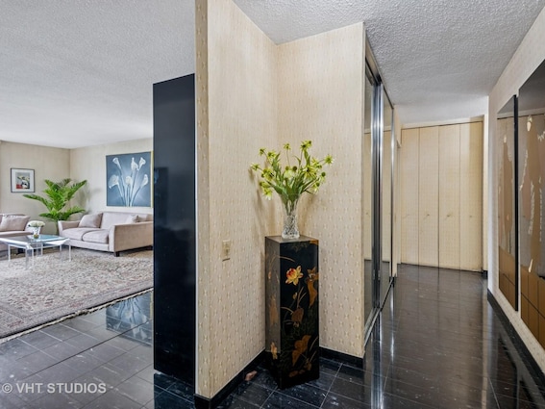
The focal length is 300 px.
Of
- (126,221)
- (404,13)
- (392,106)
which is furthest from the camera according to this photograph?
(126,221)

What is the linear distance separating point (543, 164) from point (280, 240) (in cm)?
192

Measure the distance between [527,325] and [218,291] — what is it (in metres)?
2.51

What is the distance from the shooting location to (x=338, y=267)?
2.35 m

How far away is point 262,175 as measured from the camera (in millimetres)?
2185

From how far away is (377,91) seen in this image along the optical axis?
3.23 metres

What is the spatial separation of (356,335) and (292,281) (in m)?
0.72

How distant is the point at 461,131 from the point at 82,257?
24.6 ft

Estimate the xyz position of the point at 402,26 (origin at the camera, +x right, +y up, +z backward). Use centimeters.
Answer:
(102, 139, -234)

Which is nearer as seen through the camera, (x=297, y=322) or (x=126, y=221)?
(x=297, y=322)

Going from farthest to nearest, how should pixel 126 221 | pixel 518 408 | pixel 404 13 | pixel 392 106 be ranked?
pixel 126 221, pixel 392 106, pixel 404 13, pixel 518 408

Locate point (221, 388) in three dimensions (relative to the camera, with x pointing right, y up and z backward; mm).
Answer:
(-322, -1162, -1911)

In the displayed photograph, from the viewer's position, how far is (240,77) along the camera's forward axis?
2080mm

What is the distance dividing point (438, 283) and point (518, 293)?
182cm

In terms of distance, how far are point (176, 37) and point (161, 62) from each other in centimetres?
60

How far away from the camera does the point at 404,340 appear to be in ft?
8.85

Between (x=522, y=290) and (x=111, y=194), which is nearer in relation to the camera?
(x=522, y=290)

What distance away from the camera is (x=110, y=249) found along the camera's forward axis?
626 cm

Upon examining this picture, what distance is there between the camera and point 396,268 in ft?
15.8

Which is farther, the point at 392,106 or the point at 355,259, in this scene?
the point at 392,106

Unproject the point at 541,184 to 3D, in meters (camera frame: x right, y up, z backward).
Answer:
(1.90, 0.14, -2.10)

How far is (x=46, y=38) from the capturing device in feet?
8.65

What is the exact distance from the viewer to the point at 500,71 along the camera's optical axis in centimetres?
317
